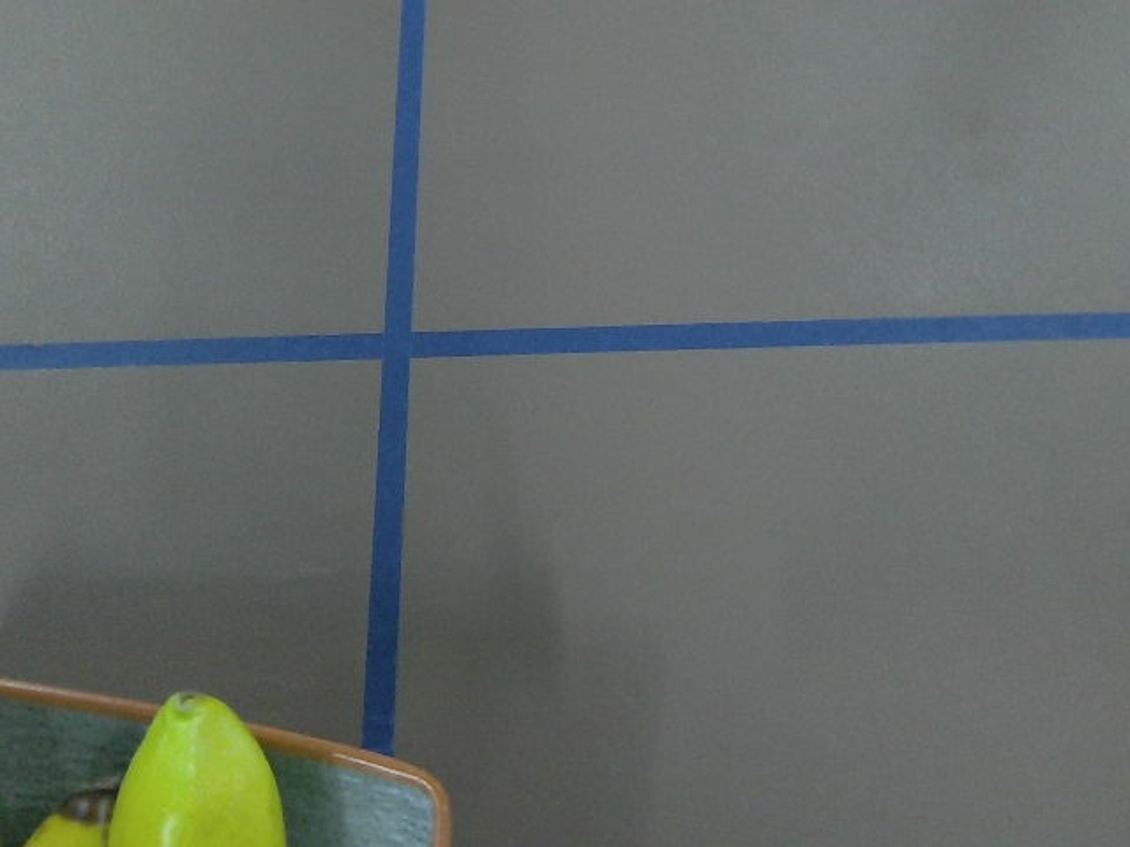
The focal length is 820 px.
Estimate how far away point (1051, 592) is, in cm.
26.7
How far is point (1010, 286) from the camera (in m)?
0.299
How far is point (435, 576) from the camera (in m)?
0.274
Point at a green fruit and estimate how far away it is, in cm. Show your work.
Location: (198, 786)
Edge pixels: (128, 769), (271, 769)
Apparent size = 271 − 128 = 143 px
Real size ≈ 3.1 cm
Depth = focal length × real size ÷ apparent size = 820 × 3.1 ÷ 143 = 17.8 cm
